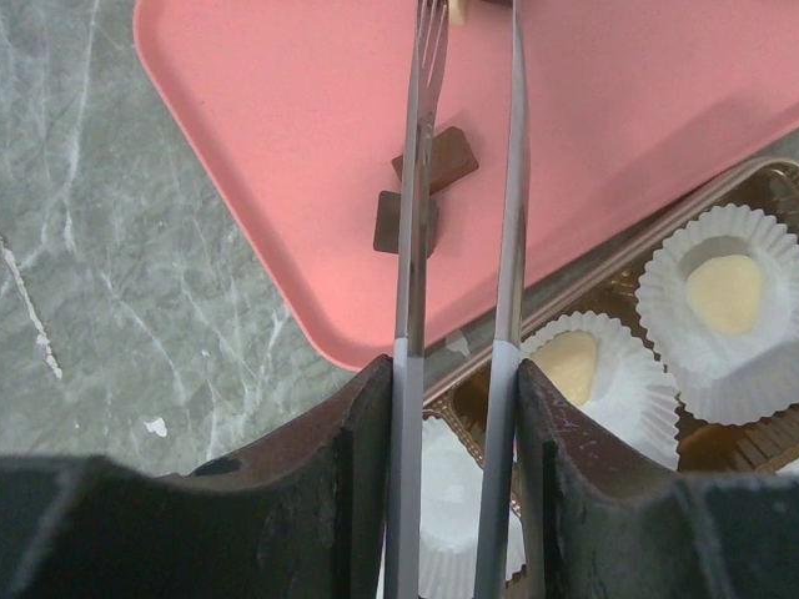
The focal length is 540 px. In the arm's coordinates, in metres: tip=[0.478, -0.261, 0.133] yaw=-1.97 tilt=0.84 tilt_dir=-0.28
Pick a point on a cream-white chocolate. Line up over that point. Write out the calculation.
Cream-white chocolate: pixel (564, 358)
Where the gripper would land: (499, 327)
Error right in the image ≈ 0.032 m
Error up in the image ≈ -0.011 m
Image right, in the arm's axes = (cos(yaw), sin(yaw)) = (cos(-1.97), sin(-1.97)) = (-0.389, -0.921)
Image up, in the arm's axes = (-sin(yaw), cos(yaw)) = (0.921, -0.389)
Move = error right · image right + error up · image up = 0.032 · (-0.389, -0.921) + (-0.011) · (0.921, -0.389) = (-0.023, -0.025) m
Goal = tip + move = (0.478, -0.261) + (-0.023, -0.025) = (0.455, -0.286) m
Distance to move = √((-0.023)² + (-0.025)²) = 0.034 m
Lined up before moving (within 0.02 m)? 0.034 ≥ 0.02, so no
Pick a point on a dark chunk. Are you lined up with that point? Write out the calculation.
Dark chunk: pixel (453, 162)
Where the gripper would land: (499, 327)
Error right in the image ≈ -0.020 m
Error up in the image ≈ 0.075 m
Image right, in the arm's axes = (cos(yaw), sin(yaw)) = (cos(-1.97), sin(-1.97)) = (-0.389, -0.921)
Image up, in the arm's axes = (-sin(yaw), cos(yaw)) = (0.921, -0.389)
Move = error right · image right + error up · image up = -0.020 · (-0.389, -0.921) + 0.075 · (0.921, -0.389) = (0.077, -0.011) m
Goal = tip + move = (0.478, -0.261) + (0.077, -0.011) = (0.555, -0.272) m
Distance to move = √(0.077² + (-0.011)²) = 0.078 m
Lined up (within 0.02 m)? 0.078 ≥ 0.02, so no
